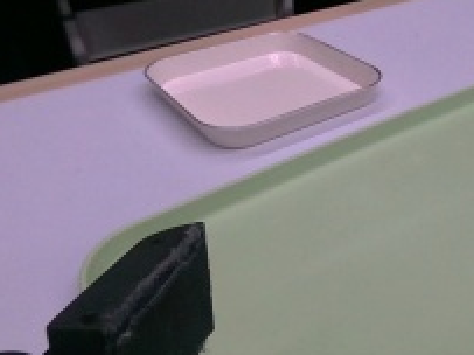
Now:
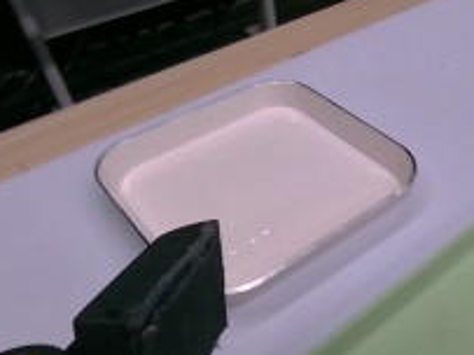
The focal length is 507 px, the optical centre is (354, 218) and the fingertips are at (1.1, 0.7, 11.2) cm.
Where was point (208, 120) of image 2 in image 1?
[231, 52]
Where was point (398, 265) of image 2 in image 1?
[355, 131]
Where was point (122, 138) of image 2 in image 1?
[164, 59]
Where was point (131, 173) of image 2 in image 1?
[171, 81]
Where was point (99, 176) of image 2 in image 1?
[148, 74]
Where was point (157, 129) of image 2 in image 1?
[193, 52]
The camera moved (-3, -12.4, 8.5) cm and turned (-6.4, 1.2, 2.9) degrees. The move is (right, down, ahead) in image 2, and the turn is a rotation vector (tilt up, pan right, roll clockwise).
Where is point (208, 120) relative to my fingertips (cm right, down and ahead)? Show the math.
In image 1: (231, 52)
Lens distortion: small
Without the rotation = (231, 52) rotated by (6.4, -1.2, -2.9) degrees = (204, -7)
Disparity in y = -7 − 120 = -127 px
Pixels from centre = -7 − 218 = -225 px
Depth = (focal length × move down − pixels from centre × move ahead) / disparity = (507 × (-12.4) − (-225) × 8.5) / (-127) = (-6286.8 − (-1912.5)) / (-127) = -4374.3 / (-127) = 34.4 cm
Right of the camera = (x − centre x) × depth / focal length = (208 − 354) × 34.4 / 507 = -9.9 cm
Down from the camera = (y − centre y) × depth / focal length = (120 − 218) × 34.4 / 507 = -6.6 cm
From the fingertips = (right, down, depth) − fingertips = (-9.9, -6.6, 34.4) − (1.1, 0.7, 11.2) = (-11.0, -7.3, 23.2) cm
Would closing now pinch that exact spot? no
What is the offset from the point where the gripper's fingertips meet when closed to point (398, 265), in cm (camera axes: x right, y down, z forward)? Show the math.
In image 1: (355, 131)
Lens distortion: small
Without the rotation = (355, 131) rotated by (6.4, -1.2, -2.9) degrees = (338, 72)
Disparity in y = 72 − 265 = -193 px
Pixels from centre = 72 − 218 = -146 px
Depth = (focal length × move down − pixels from centre × move ahead) / disparity = (507 × (-12.4) − (-146) × 8.5) / (-193) = (-6286.8 − (-1241)) / (-193) = -5045.8 / (-193) = 26.1 cm
Right of the camera = (x − centre x) × depth / focal length = (398 − 354) × 26.1 / 507 = 2.3 cm
Down from the camera = (y − centre y) × depth / focal length = (265 − 218) × 26.1 / 507 = 2.4 cm
From the fingertips = (right, down, depth) − fingertips = (2.3, 2.4, 26.1) − (1.1, 0.7, 11.2) = (1.2, 1.7, 14.9) cm
Would closing now pinch that exact spot? no
